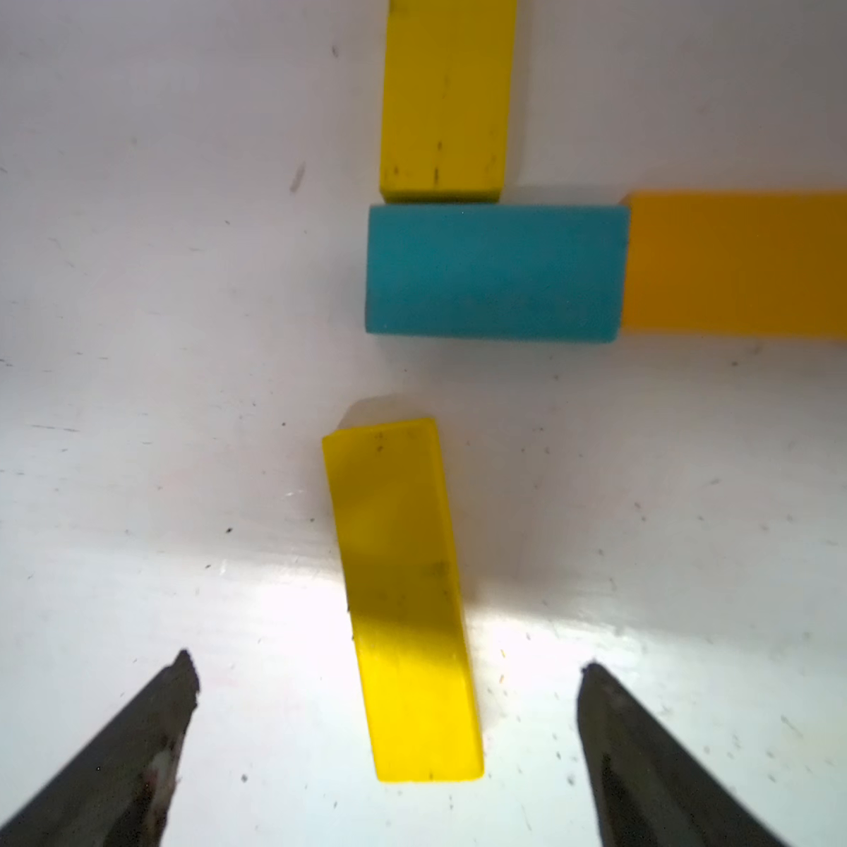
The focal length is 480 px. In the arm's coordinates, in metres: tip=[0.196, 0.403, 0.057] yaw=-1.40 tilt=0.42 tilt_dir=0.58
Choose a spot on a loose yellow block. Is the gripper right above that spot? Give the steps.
Loose yellow block: pixel (399, 602)
Where the gripper would land: (394, 617)
Offset right in the picture ≈ 0.002 m
Offset up in the picture ≈ 0.005 m
Picture right, in the arm's axes = (cos(yaw), sin(yaw)) = (cos(-1.40), sin(-1.40)) = (0.170, -0.985)
Picture up, in the arm's axes = (-sin(yaw), cos(yaw)) = (0.985, 0.170)
Move = offset right × picture right + offset up × picture up = 0.002 × (0.170, -0.985) + 0.005 × (0.985, 0.170) = (0.005, -0.001) m
Target = tip + move = (0.196, 0.403) + (0.005, -0.001) = (0.201, 0.402) m
Distance to move = √(0.005² + (-0.001)²) = 0.005 m
Lined up (within 0.02 m)? 0.005 < 0.02, so yes
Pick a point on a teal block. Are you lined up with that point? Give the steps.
Teal block: pixel (493, 271)
Where the gripper would land: (394, 617)
Offset right in the picture ≈ 0.023 m
Offset up in the picture ≈ 0.082 m
Picture right, in the arm's axes = (cos(yaw), sin(yaw)) = (cos(-1.40), sin(-1.40)) = (0.170, -0.985)
Picture up, in the arm's axes = (-sin(yaw), cos(yaw)) = (0.985, 0.170)
Move = offset right × picture right + offset up × picture up = 0.023 × (0.170, -0.985) + 0.082 × (0.985, 0.170) = (0.085, -0.009) m
Target = tip + move = (0.196, 0.403) + (0.085, -0.009) = (0.281, 0.394) m
Distance to move = √(0.085² + (-0.009)²) = 0.085 m
Lined up (within 0.02 m)? 0.085 ≥ 0.02, so no
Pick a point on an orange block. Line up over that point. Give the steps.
Orange block: pixel (773, 265)
Where the gripper would land: (394, 617)
Offset right in the picture ≈ 0.083 m
Offset up in the picture ≈ 0.082 m
Picture right, in the arm's axes = (cos(yaw), sin(yaw)) = (cos(-1.40), sin(-1.40)) = (0.170, -0.985)
Picture up, in the arm's axes = (-sin(yaw), cos(yaw)) = (0.985, 0.170)
Move = offset right × picture right + offset up × picture up = 0.083 × (0.170, -0.985) + 0.082 × (0.985, 0.170) = (0.095, -0.068) m
Target = tip + move = (0.196, 0.403) + (0.095, -0.068) = (0.291, 0.335) m
Distance to move = √(0.095² + (-0.068)²) = 0.117 m
Lined up to begin with (within 0.02 m)? 0.117 ≥ 0.02, so no
